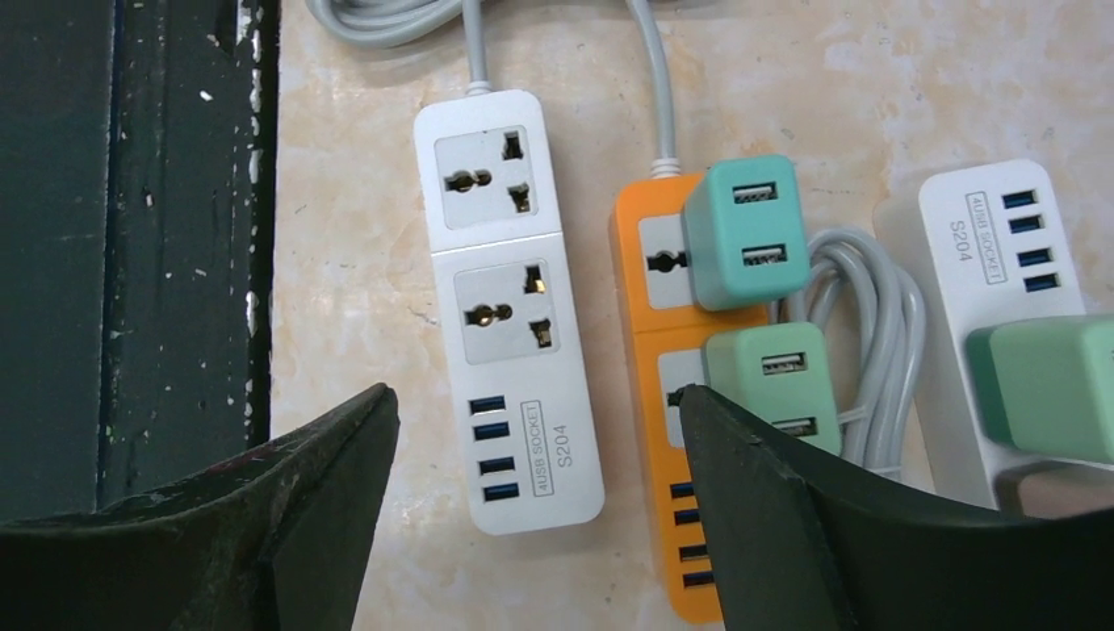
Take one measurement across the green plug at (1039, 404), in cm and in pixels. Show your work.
Real size: about 4.2 cm
Edge pixels: (1039, 318), (1039, 454)
Size in pixels = 454 - 318 = 136 px
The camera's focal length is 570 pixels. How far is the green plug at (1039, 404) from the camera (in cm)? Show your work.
Distance from the camera = focal length * real size / size in pixels = 570 * 4.2 / 136 = 17.6 cm
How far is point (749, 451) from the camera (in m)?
0.100
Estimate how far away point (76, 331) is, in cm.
23.5
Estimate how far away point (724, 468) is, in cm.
11.3
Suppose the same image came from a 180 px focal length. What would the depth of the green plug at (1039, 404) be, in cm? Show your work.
Distance from the camera = focal length * real size / size in pixels = 180 * 4.2 / 136 = 5.6 cm
